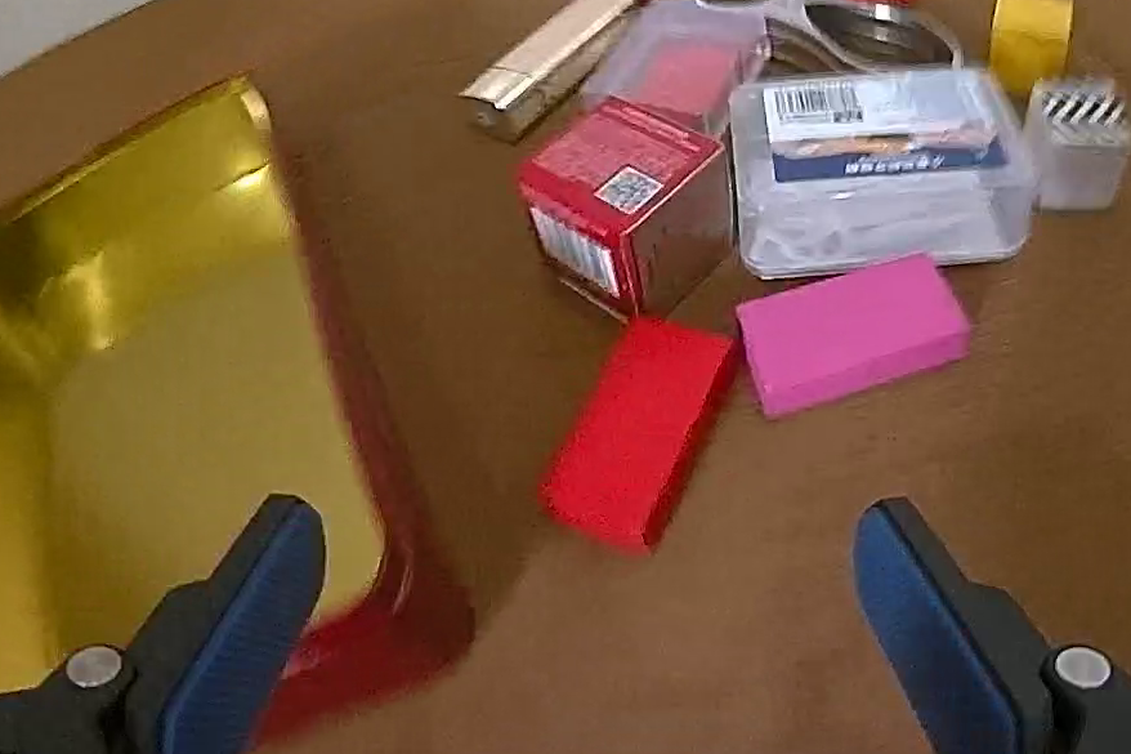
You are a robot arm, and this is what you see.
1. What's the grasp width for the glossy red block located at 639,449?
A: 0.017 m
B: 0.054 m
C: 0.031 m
C
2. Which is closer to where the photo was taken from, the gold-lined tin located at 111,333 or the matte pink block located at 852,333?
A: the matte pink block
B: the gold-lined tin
A
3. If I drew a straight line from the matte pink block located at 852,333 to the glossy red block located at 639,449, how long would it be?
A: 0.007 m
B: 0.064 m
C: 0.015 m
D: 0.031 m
B
